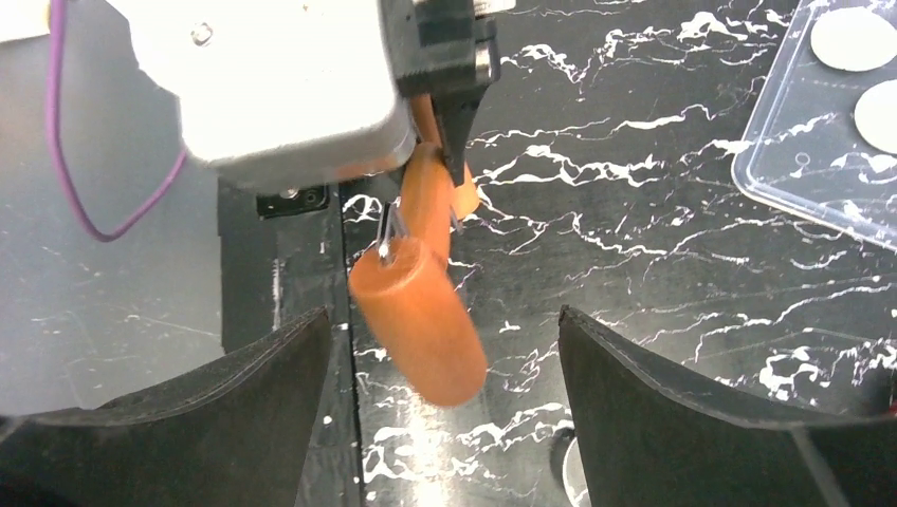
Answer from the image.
1. Moving the dough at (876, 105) and the wooden roller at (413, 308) only sideways so that one eclipses the other as seen from the camera, which gets eclipsed, the dough or the wooden roller?
the dough
2. To keep the wooden roller from colliding with the dough, which sideways direction in the image should it not be moved, right or left?
right
3. Which way would a fan aimed from the orange wooden handle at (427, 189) at the dough push the air, left or right as seen by the camera?
right
4. Suppose a cable pulls the orange wooden handle and the wooden roller toward the lens at the same speed. Does the orange wooden handle arrive first?
no
